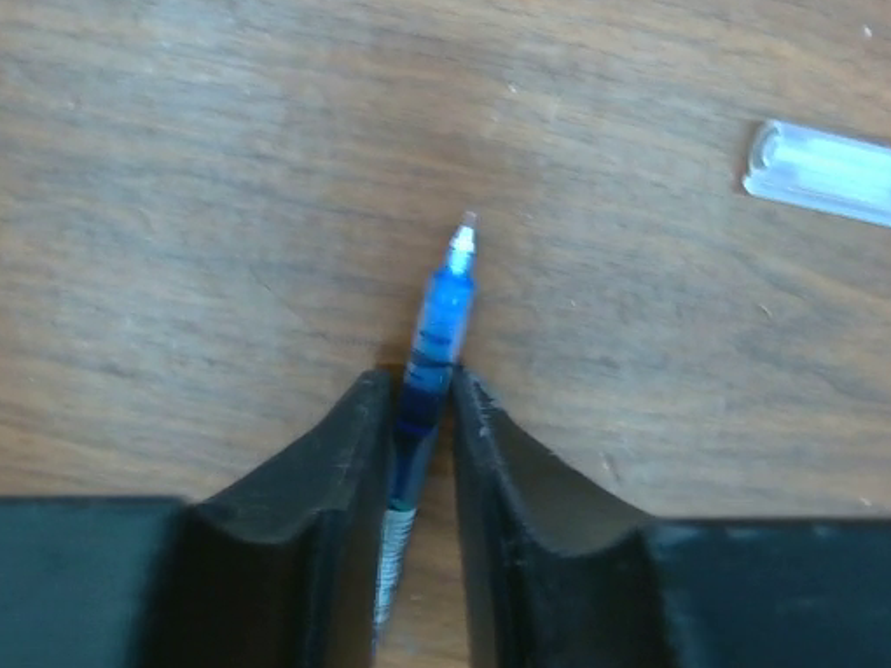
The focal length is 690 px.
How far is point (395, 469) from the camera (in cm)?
14.9
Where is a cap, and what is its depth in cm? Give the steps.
Location: (856, 179)
Endpoints: (848, 217), (866, 142)
Size in the image = √((866 − 848)² + (217 − 142)²) = 77 px
True size ≈ 1.5 cm
Depth = focal length × true size ÷ size in the image = 690 × 1.5 ÷ 77 = 13.4 cm
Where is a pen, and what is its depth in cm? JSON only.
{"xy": [437, 331], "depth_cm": 14.1}
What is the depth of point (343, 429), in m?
0.107
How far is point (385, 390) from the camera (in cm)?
13.5
